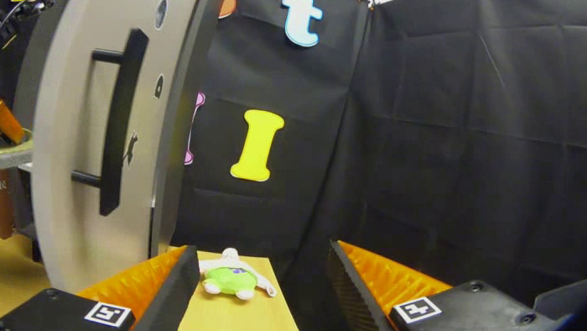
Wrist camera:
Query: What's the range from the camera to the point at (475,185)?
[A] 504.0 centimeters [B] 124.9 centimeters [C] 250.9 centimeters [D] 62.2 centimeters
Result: D
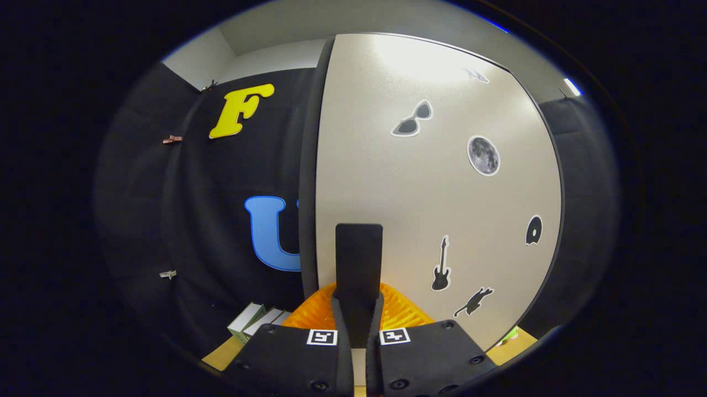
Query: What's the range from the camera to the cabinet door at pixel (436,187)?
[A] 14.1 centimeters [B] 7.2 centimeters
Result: A
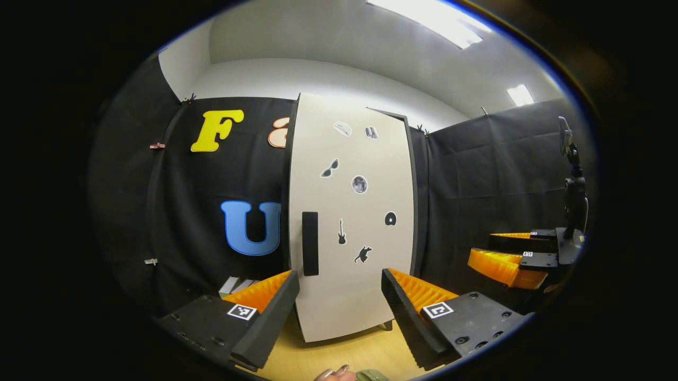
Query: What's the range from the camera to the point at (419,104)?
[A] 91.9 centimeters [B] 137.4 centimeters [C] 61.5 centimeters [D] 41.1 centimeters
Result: B
